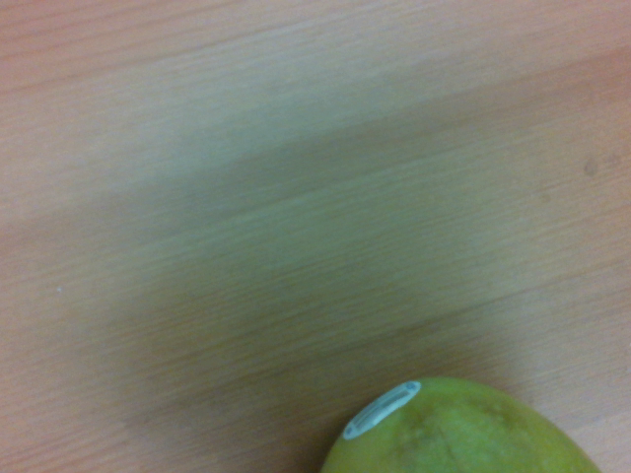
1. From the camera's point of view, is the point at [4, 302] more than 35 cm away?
no
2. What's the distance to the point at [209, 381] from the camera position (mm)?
149 mm
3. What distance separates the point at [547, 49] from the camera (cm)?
14.7 cm
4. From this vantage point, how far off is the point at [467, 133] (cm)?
14.8 cm
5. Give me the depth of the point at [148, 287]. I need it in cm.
14.4 cm
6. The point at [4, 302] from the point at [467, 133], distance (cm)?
11.8 cm
